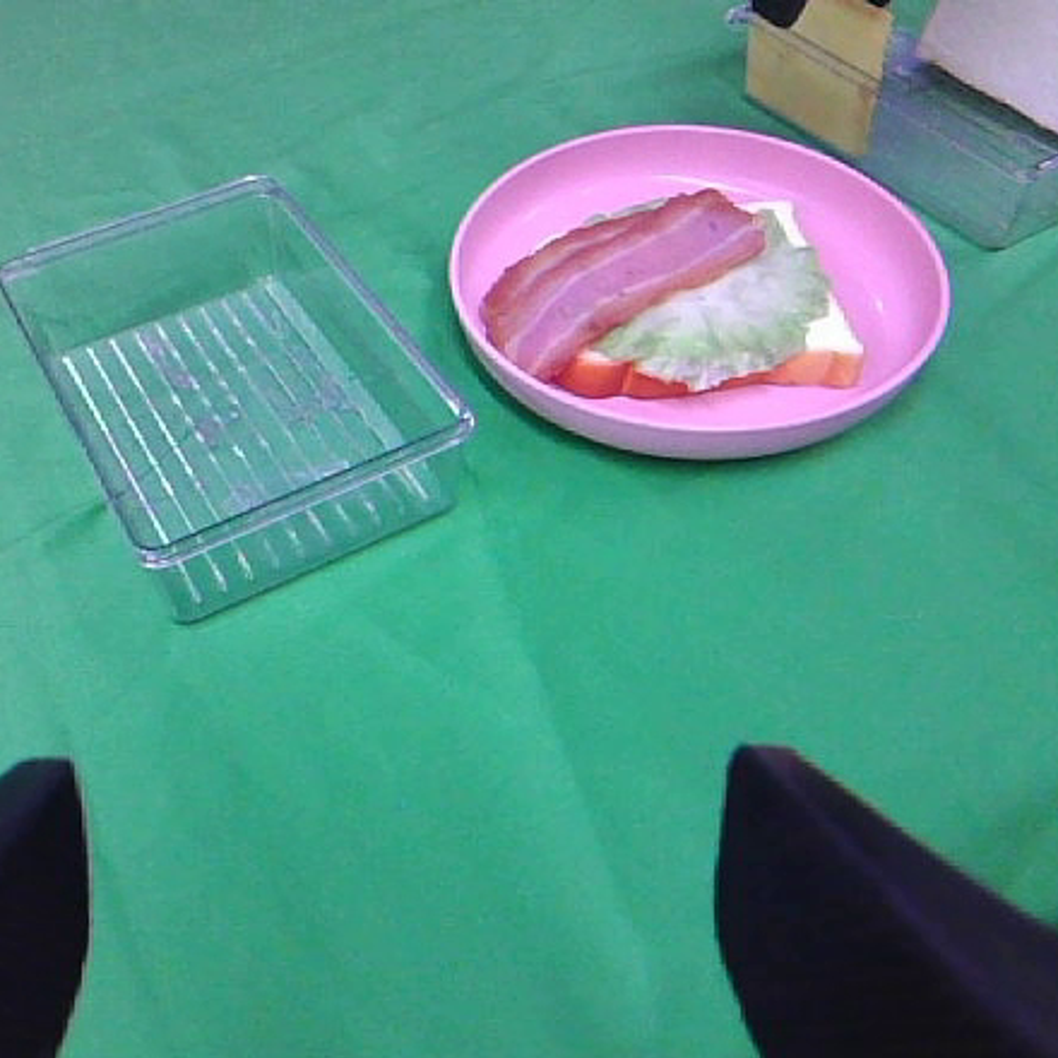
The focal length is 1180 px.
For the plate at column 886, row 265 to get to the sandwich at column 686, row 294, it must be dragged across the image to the left.
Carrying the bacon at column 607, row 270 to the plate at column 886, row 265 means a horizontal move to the right in the frame.
